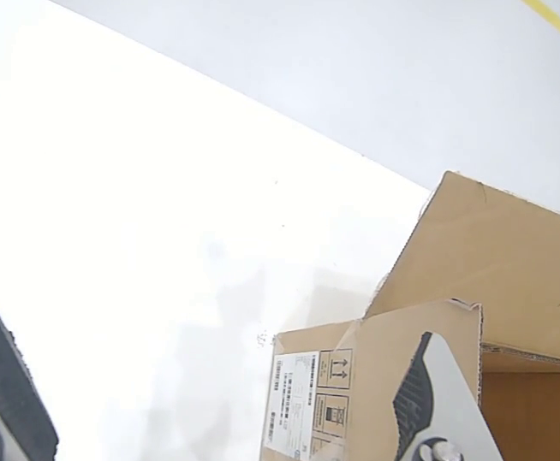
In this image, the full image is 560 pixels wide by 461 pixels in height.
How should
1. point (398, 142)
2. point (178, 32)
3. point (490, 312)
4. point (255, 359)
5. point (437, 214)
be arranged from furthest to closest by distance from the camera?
point (398, 142)
point (178, 32)
point (255, 359)
point (490, 312)
point (437, 214)

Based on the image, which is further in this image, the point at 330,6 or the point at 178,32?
the point at 330,6

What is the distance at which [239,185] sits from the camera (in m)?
0.503

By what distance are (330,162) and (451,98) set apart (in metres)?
1.383

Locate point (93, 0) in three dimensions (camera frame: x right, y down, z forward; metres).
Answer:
(-0.516, -0.641, 1.188)

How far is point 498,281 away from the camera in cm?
35.5

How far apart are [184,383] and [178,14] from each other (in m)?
1.218

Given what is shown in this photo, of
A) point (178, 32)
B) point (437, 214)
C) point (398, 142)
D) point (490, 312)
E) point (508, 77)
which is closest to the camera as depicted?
point (437, 214)

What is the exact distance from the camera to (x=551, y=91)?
2.117 metres

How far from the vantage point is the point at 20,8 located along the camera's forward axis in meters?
0.450

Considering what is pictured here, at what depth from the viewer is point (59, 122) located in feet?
1.405

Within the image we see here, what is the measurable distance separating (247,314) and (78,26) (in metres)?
0.376

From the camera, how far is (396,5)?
1.766 m

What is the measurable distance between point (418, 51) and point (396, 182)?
1320mm

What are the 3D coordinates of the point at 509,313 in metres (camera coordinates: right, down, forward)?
(0.199, 0.072, 0.374)

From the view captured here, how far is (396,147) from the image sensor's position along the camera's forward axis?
1557 mm

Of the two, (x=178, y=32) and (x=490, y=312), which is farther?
(x=178, y=32)

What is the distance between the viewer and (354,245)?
1.819 ft

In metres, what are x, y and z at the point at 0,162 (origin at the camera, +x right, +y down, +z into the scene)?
(-0.278, -0.072, 0.388)

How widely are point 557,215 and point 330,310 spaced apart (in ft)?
0.806

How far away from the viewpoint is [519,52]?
2075 mm

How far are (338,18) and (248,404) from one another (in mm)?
1504
